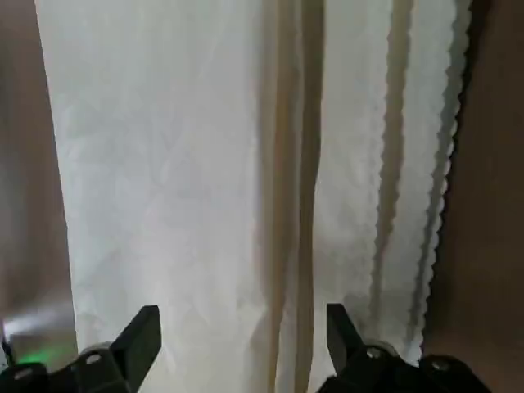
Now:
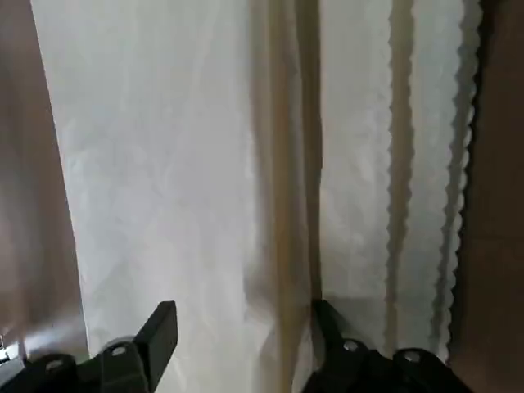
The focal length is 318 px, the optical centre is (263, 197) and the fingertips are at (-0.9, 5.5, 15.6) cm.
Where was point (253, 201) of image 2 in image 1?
[253, 198]
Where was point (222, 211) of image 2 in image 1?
[220, 204]
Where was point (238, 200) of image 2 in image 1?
[237, 194]
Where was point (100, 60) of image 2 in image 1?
[103, 53]
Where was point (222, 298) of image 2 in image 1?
[216, 288]
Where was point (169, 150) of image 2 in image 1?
[170, 144]
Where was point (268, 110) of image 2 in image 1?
[272, 111]
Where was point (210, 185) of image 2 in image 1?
[210, 179]
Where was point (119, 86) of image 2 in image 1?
[121, 79]
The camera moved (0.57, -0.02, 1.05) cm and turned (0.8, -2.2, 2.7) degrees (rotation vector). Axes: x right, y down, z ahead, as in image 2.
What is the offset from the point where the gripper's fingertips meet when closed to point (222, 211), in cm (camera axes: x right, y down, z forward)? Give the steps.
Same point in image 1: (220, 204)
Lens distortion: small
Without the rotation = (220, 204) rotated by (-0.8, 2.2, -2.7) degrees = (233, 210)
Shift in x = 233 − 222 = 11 px
Pixels from centre = 233 − 263 = -30 px
Depth = (focal length × move right − pixels from centre × move ahead) / shift = (318 × 0.57 − (-30) × 1.05) / 11 = (181.26 − (-31.5)) / 11 = 212.76 / 11 = 19.3 cm
Right of the camera = (x − centre x) × depth / focal length = (222 − 263) × 19.3 / 318 = -2.5 cm
Down from the camera = (y − centre y) × depth / focal length = (211 − 197) × 19.3 / 318 = 0.8 cm
From the fingertips = (right, down, depth) − fingertips = (-2.5, 0.8, 19.3) − (-0.9, 5.5, 15.6) = (-1.6, -4.7, 3.7) cm
Would the fingertips close on that exact spot? no
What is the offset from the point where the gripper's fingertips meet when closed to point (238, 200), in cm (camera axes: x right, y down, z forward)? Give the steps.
Same point in image 1: (237, 194)
Lens distortion: small
Without the rotation = (237, 194) rotated by (-0.8, 2.2, -2.7) degrees = (249, 199)
Shift in x = 249 − 238 = 11 px
Pixels from centre = 249 − 263 = -14 px
Depth = (focal length × move right − pixels from centre × move ahead) / shift = (318 × 0.57 − (-14) × 1.05) / 11 = (181.26 − (-14.7)) / 11 = 195.96 / 11 = 17.8 cm
Right of the camera = (x − centre x) × depth / focal length = (238 − 263) × 17.8 / 318 = -1.4 cm
Down from the camera = (y − centre y) × depth / focal length = (200 − 197) × 17.8 / 318 = 0.2 cm
From the fingertips = (right, down, depth) − fingertips = (-1.4, 0.2, 17.8) − (-0.9, 5.5, 15.6) = (-0.5, -5.3, 2.2) cm
Would the fingertips close on that exact spot? no
